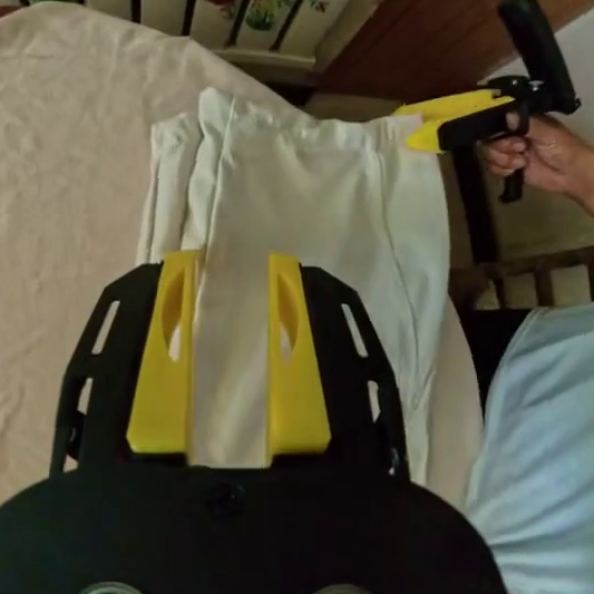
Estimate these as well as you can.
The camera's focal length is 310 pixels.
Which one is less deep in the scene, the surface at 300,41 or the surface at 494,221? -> the surface at 300,41
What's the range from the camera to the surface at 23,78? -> ~119 millimetres
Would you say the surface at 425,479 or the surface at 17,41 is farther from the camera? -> the surface at 425,479
